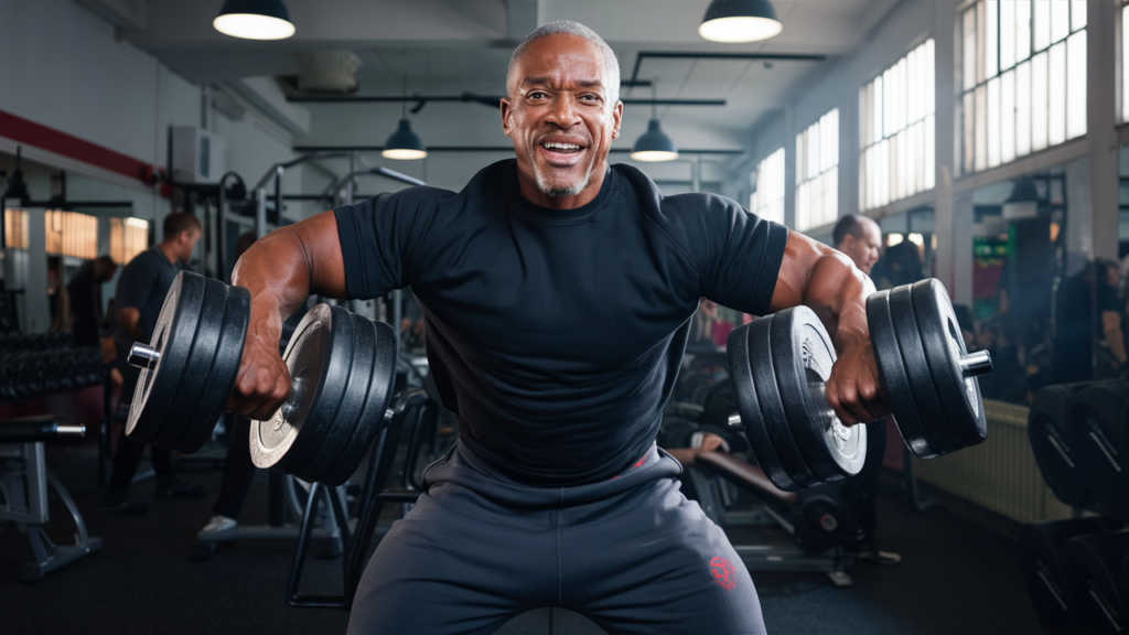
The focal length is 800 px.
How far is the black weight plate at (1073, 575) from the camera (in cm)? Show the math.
Edges: (1073, 518), (1073, 634)
Actual size ~ 32.6 cm
Size in pixels = 634 - 518 = 116 px
Depth = focal length * actual size / size in pixels = 800 * 32.6 / 116 = 224.8 cm
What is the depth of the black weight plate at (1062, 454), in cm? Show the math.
Edges: (1067, 383), (1072, 507)
Actual size ~ 36.2 cm
Size in pixels = sqrt((1072 - 1067)**2 + (507 - 383)**2) = 124 px
Depth = focal length * actual size / size in pixels = 800 * 36.2 / 124 = 233.5 cm
